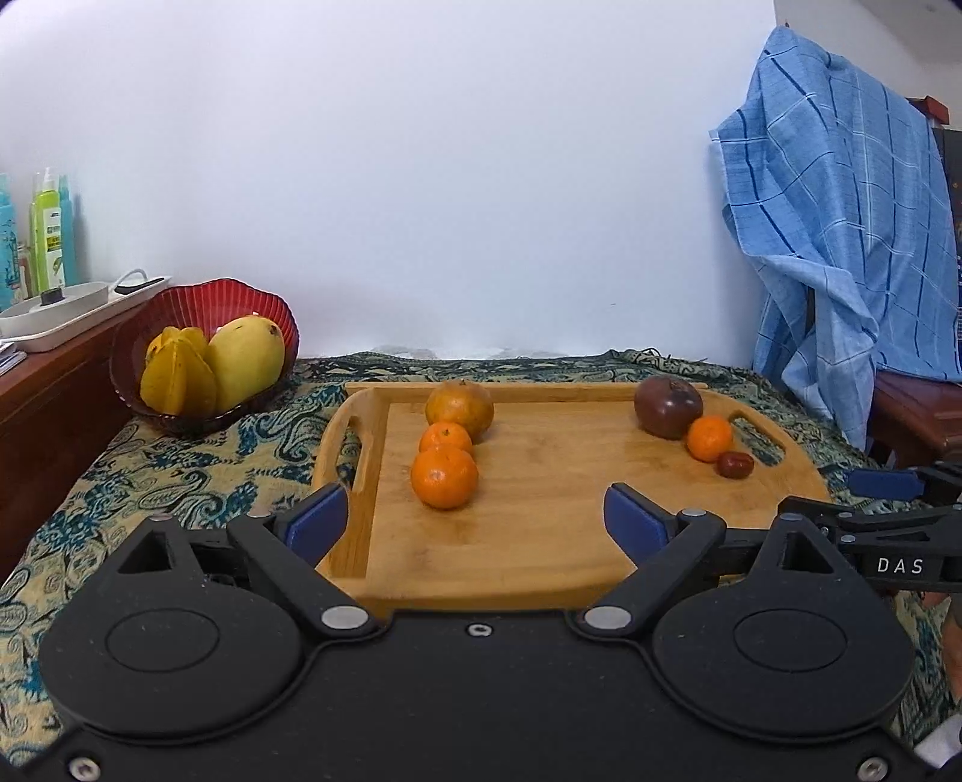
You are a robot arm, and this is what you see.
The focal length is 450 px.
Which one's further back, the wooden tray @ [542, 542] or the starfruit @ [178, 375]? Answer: The starfruit.
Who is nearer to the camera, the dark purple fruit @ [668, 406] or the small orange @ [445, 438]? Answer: The small orange.
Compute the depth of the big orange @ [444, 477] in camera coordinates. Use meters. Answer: Approximately 0.263 meters.
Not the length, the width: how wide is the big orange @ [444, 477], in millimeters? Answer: Approximately 42 millimeters.
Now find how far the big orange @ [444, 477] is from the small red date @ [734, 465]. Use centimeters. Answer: Approximately 22.2 centimeters.
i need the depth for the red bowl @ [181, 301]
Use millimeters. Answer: Approximately 454 millimeters.
